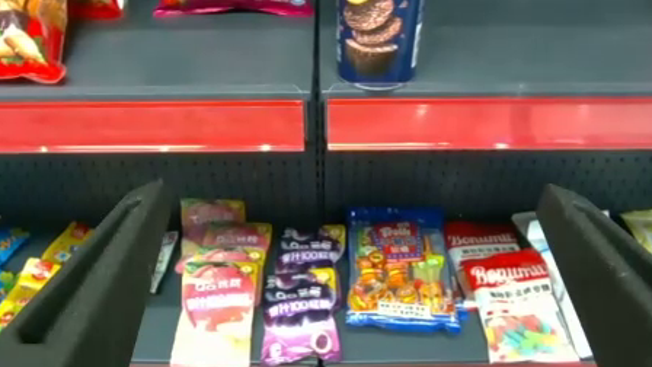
From where this photo was taken, how far away is the surface at [104, 185]?
=> Close to 79.2 cm.
From where this photo was taken, how far away is the surface at [223, 118]?
=> Close to 37.8 cm.
From where this photo was taken, how far away is the surface at [325, 47]?
=> Close to 45.6 cm.
From where this photo was taken, how far away is the surface at [90, 131]?
=> Close to 38.2 cm.
From where this photo was taken, how far away is the surface at [462, 326]?
=> Close to 67.0 cm.
From where this photo was taken, how far away is the surface at [169, 274]?
=> Close to 74.8 cm.
Where along the depth axis is the surface at [421, 108], counting from the camera?
=> Roughly 37.0 cm.
Estimate the distance that separates the surface at [169, 274] and the surface at [325, 47].
=> Around 47.3 cm, point to point.
